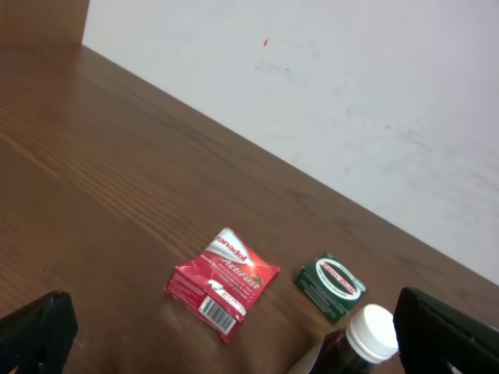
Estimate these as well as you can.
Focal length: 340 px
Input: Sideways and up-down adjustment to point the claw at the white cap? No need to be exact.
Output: 9 centimeters to the right and 9 centimeters down
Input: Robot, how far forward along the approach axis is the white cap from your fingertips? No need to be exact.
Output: roughly 7 centimeters
